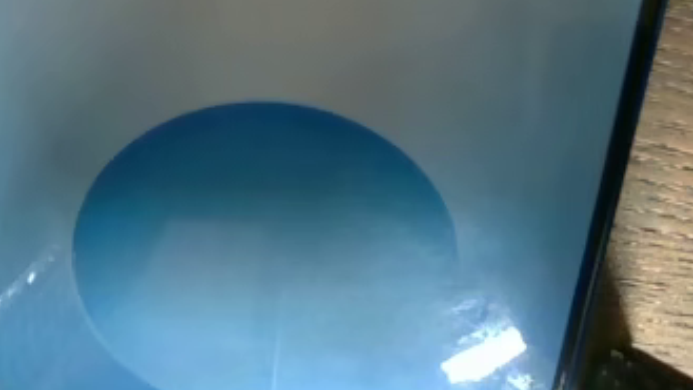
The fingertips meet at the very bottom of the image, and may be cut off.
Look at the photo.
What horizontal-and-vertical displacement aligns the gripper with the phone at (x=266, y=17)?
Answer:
1 millimetre left, 53 millimetres up.
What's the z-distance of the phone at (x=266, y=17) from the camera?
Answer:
Around 69 millimetres.
